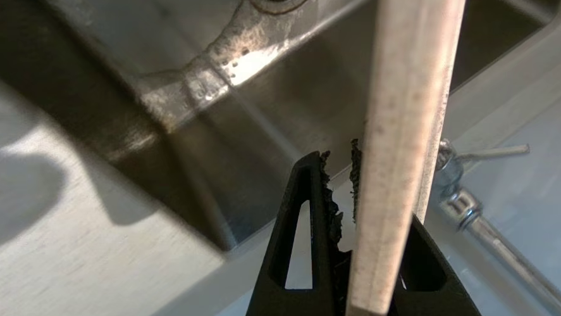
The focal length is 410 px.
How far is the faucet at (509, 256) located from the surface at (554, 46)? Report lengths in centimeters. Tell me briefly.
About 28.7 cm.
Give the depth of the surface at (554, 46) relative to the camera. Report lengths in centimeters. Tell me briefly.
Estimated at 51.1 cm.
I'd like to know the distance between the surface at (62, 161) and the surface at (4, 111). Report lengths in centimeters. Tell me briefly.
roughly 4.8 cm
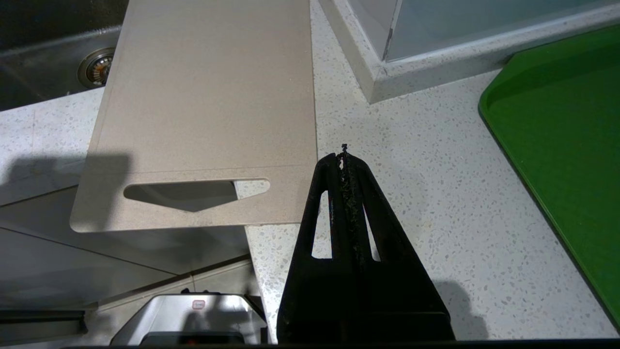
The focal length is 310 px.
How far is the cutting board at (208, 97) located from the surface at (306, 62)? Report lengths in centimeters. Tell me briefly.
About 12.6 cm.
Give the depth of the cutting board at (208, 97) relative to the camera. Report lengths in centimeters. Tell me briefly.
Estimated at 36.5 cm.
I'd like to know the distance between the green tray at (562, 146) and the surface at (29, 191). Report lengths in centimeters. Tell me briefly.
roughly 57.2 cm
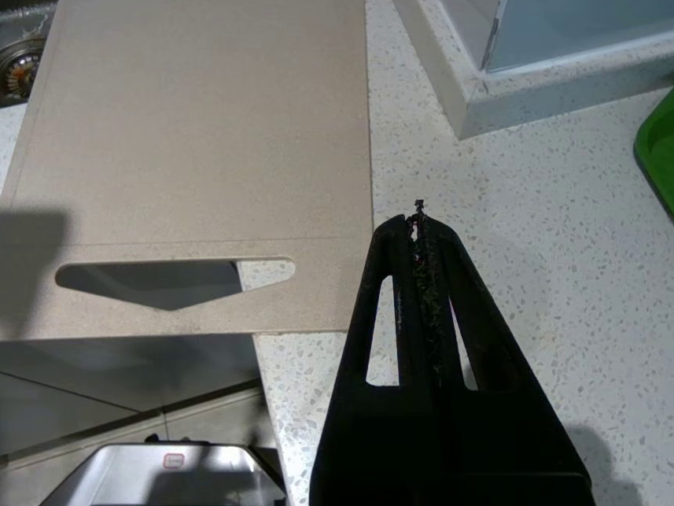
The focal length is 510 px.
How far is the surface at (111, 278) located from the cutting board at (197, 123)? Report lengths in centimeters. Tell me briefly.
About 12.4 cm.
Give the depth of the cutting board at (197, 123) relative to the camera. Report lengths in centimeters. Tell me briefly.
Estimated at 37.0 cm.
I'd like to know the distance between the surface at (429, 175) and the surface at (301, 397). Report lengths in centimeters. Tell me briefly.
roughly 16.8 cm
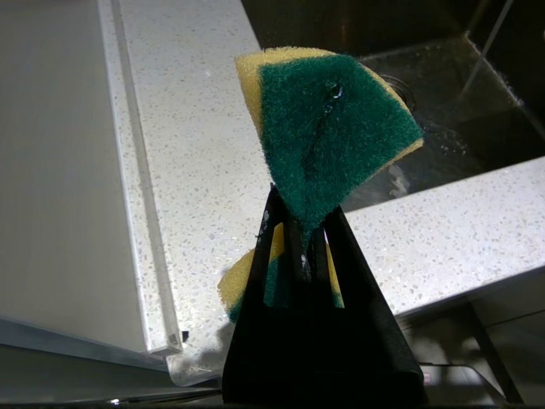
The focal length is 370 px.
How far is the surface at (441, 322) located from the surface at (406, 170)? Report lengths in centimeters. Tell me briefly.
About 61.7 cm.
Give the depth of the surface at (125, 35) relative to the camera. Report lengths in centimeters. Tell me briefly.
Estimated at 44.5 cm.
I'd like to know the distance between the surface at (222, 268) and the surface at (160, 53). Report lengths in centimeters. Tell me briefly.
roughly 27.5 cm
